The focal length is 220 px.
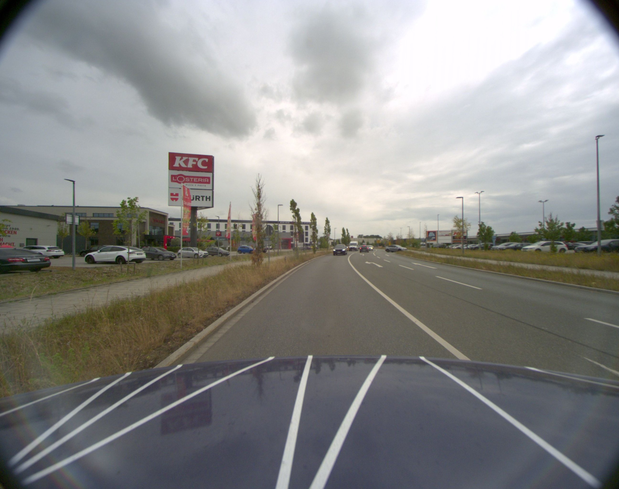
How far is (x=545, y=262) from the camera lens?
51.4 ft

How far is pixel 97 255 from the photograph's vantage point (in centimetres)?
1865

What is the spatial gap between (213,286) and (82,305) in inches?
134

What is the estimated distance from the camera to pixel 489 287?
334 inches

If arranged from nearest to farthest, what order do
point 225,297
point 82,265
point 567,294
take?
point 225,297 → point 567,294 → point 82,265

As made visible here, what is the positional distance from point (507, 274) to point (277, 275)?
11889 millimetres

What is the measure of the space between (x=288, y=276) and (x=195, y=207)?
133ft

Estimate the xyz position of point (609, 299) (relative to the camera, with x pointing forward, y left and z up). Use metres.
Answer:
(6.80, -9.36, -1.64)

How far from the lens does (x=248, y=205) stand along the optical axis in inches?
455

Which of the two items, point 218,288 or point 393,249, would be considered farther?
point 393,249

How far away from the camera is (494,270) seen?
12.6 m

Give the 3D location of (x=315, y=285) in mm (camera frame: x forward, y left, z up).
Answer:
(9016, -215, -1610)

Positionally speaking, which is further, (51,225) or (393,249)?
(393,249)

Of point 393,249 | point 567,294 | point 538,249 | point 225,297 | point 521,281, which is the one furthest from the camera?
point 393,249

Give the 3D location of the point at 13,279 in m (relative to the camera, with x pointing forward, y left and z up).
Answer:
(11.28, 15.46, -1.68)

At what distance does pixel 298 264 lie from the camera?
55.2ft

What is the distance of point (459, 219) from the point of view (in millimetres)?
30170

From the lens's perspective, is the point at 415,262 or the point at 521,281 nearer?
the point at 521,281

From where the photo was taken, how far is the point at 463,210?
25749 mm

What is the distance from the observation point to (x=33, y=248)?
24.2m

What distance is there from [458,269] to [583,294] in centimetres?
767

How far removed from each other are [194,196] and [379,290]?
4486 centimetres

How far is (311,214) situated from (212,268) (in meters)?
21.0
